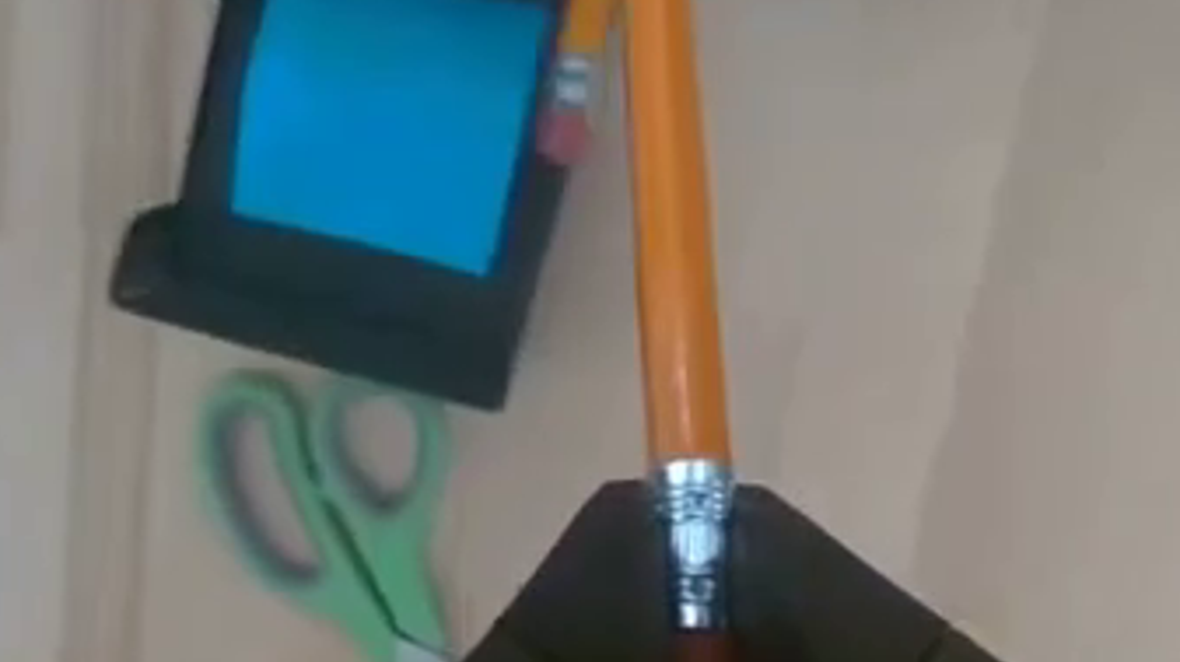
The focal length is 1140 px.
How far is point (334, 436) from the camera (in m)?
0.343
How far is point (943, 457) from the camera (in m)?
0.341
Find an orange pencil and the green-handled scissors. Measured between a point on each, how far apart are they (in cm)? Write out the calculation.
Orange pencil: at (684, 352), depth ≈ 11.7 cm
Green-handled scissors: at (362, 586), depth ≈ 35.1 cm
Difference across the image ≈ 10.3 cm
Depth difference = 35.1 - 11.7 = 23.4 cm
Distance = sqrt(difference across the image^2 + depth difference^2) = sqrt(10.3^2 + 23.4^2) = 25.6 cm
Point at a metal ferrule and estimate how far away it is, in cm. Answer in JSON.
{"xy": [691, 516], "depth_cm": 10.2}
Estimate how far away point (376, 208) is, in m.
0.318
